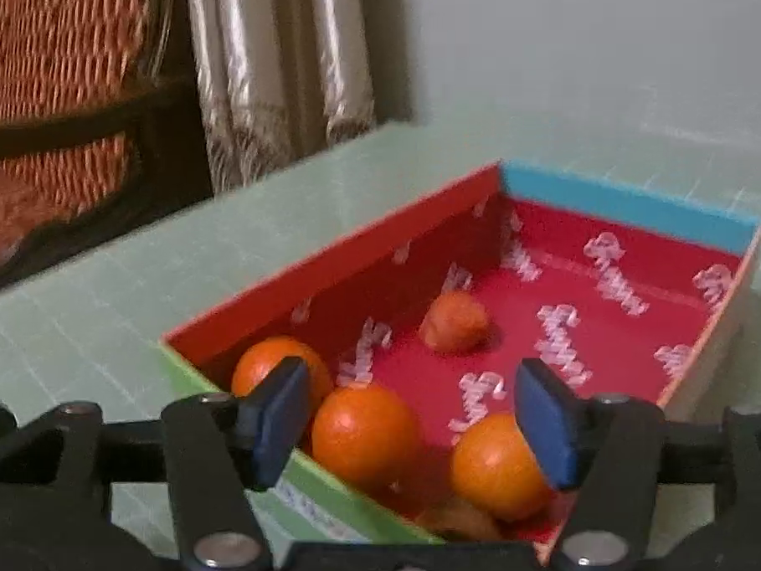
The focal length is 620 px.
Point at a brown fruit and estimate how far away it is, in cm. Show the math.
Position in the image: (454, 326)
Opposite edges: (431, 349), (478, 302)
Apparent span = √((478 - 431)² + (349 - 302)²) = 66 px
True span ≈ 3.2 cm
Distance from the camera = focal length × true span / apparent span = 620 × 3.2 / 66 = 30.1 cm
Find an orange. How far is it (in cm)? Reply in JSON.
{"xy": [496, 473], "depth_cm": 19.0}
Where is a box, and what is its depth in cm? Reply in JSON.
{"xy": [617, 284], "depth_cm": 33.8}
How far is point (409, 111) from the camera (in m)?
0.74
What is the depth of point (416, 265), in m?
0.33
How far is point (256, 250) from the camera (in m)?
0.42
